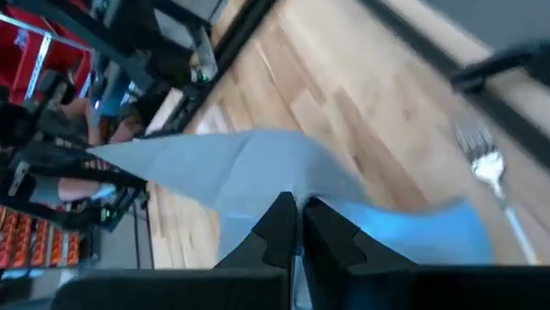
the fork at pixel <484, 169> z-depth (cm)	28.9
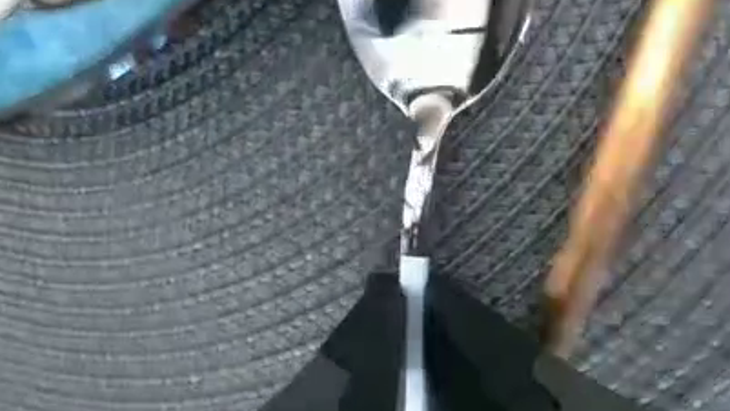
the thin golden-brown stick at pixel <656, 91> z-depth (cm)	9.4
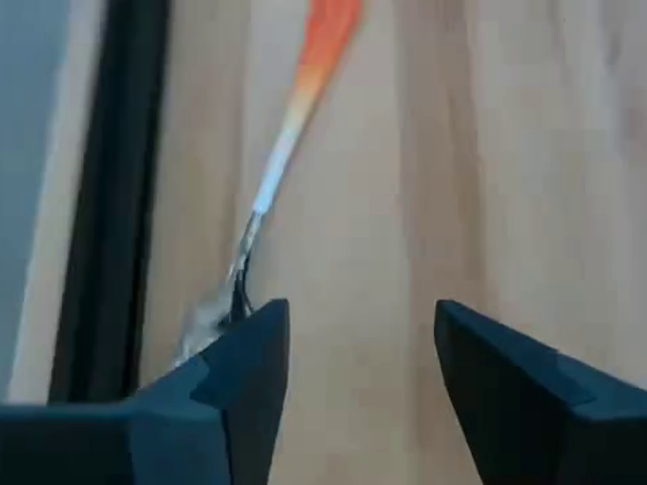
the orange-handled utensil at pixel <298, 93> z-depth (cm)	18.5
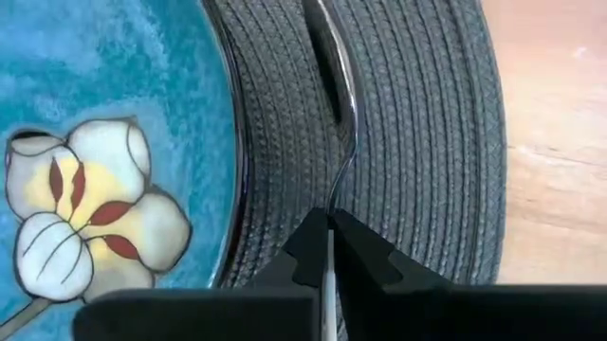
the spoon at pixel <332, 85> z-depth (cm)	10.9
